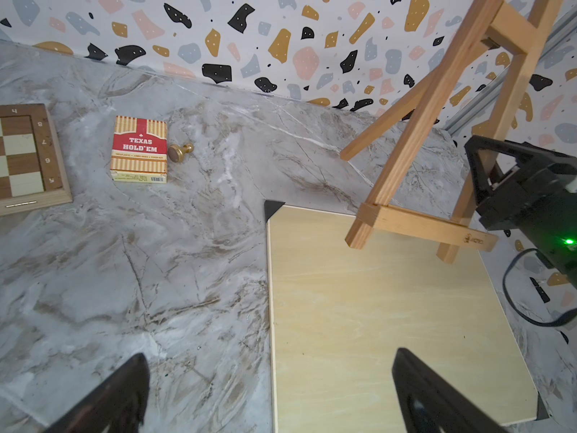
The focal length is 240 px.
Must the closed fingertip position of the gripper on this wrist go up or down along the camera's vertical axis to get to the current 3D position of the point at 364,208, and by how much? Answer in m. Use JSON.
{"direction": "up", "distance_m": 0.060}

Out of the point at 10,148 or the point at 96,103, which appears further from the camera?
the point at 96,103

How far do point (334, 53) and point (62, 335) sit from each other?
1.922 ft

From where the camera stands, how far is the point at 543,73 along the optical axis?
59.2cm

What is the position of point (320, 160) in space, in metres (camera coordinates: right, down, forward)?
(0.058, -0.100, 0.473)

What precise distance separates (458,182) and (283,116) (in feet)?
1.501

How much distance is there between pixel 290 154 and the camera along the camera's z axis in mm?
450

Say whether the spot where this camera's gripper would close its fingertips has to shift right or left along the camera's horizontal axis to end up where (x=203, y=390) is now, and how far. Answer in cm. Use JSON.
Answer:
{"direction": "left", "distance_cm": 8.4}

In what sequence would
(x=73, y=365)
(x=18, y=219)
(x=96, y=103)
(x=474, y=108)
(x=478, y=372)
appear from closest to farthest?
1. (x=73, y=365)
2. (x=18, y=219)
3. (x=96, y=103)
4. (x=478, y=372)
5. (x=474, y=108)

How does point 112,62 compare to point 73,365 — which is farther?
point 112,62

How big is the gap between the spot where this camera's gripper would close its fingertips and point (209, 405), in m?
0.211

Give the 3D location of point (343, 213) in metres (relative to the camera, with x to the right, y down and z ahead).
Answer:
(0.096, -0.004, 0.436)

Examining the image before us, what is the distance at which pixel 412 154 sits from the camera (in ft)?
0.793

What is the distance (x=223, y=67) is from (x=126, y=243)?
35.9 cm

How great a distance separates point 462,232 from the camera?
0.901ft

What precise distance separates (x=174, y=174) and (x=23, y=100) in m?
0.211

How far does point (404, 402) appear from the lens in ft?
0.282

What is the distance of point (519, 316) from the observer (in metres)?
0.491

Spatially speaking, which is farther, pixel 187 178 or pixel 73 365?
pixel 187 178

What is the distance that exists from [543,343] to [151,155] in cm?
75.0

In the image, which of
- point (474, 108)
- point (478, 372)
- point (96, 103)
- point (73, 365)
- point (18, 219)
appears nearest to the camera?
point (73, 365)

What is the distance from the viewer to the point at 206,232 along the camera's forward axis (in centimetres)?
32.2

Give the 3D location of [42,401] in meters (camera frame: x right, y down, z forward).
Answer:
(-0.218, 0.153, 0.195)

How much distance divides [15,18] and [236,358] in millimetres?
540

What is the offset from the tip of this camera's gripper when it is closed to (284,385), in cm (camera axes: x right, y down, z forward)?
(0.1, 12.8, 18.1)

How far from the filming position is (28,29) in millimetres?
347

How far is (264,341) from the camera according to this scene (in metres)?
0.291
